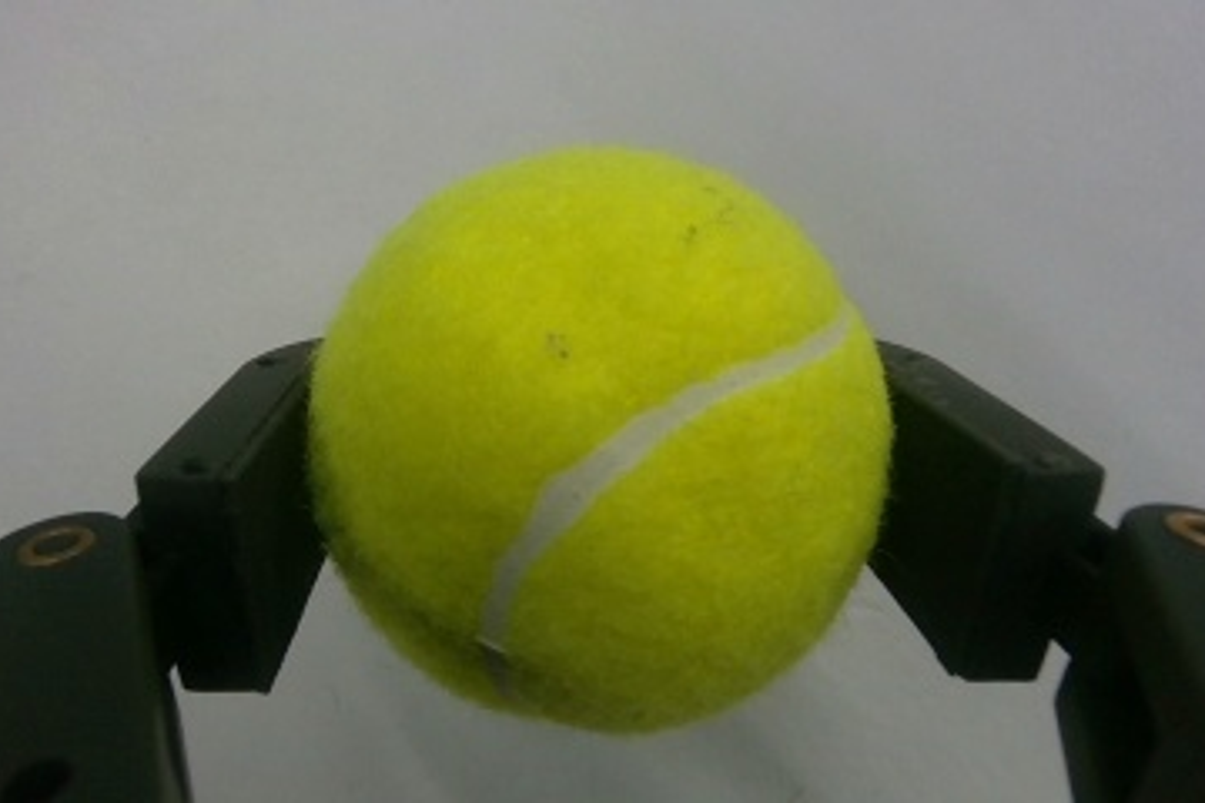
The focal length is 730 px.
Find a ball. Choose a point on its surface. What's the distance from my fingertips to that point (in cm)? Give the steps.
Where the fingertips would meet: at (588, 443), depth ≈ 11.2 cm
Ball: at (600, 439), depth ≈ 6.4 cm
Forward = object depth - fingertip depth = 6.4 - 11.2 = -4.8 cm
Right of the fingertips ≈ -0.3 cm
Down from the fingertips ≈ -0.3 cm
Distance = √(forward² + right² + down²) = √((-4.8)² + (-0.3)² + (-0.3)²) = 4.8 cm
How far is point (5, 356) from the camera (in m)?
0.170
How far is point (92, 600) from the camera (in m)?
0.061
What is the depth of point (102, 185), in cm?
18.2
